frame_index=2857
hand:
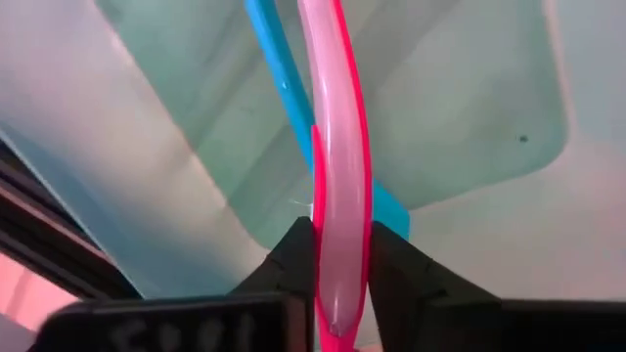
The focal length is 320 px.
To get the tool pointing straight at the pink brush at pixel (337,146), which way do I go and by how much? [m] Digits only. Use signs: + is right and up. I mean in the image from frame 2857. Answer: (-0.004, +0.031)
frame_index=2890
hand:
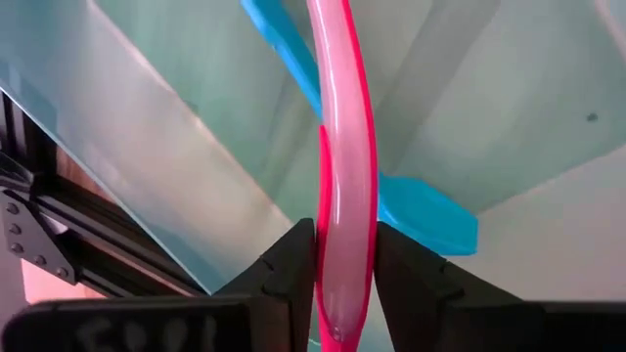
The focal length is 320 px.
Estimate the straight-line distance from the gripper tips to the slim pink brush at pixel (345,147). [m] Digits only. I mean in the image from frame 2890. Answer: 0.033
